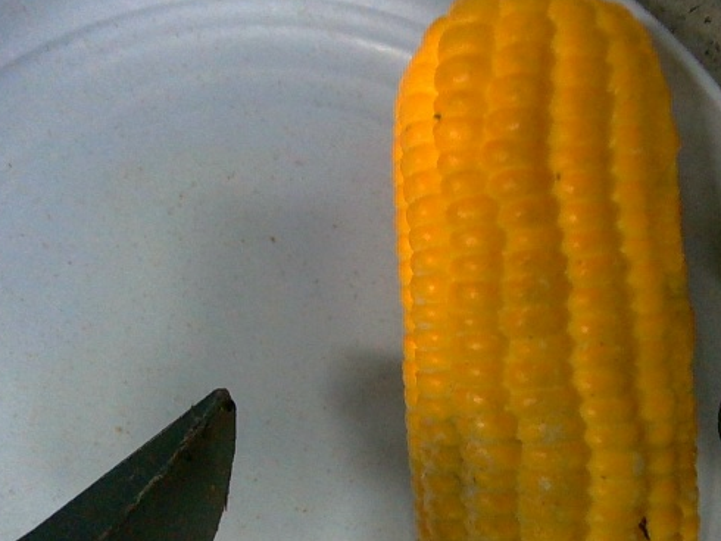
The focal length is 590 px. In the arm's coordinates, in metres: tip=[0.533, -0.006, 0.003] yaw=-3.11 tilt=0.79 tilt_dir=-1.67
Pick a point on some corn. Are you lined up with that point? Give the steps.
Corn: at (549, 393)
Spot straight below the gripper: (472, 402)
Offset right in the image ≈ 0.008 m
Offset up in the image ≈ 0.001 m
Image right, in the arm's axes = (cos(yaw), sin(yaw)) = (cos(-3.11), sin(-3.11)) = (-1.000, -0.032)
Image up, in the arm's axes = (-sin(yaw), cos(yaw)) = (0.032, -1.000)
Move = offset right · image right + offset up · image up = 0.008 · (-1.000, -0.032) + 0.001 · (0.032, -1.000) = (-0.008, -0.001) m
New position = tip + move = (0.533, -0.006) + (-0.008, -0.001) = (0.525, -0.007) m
Length of the move = √((-0.008)² + (-0.001)²) = 0.008 m
Lined up (within 0.02 m)? 0.008 < 0.02, so yes
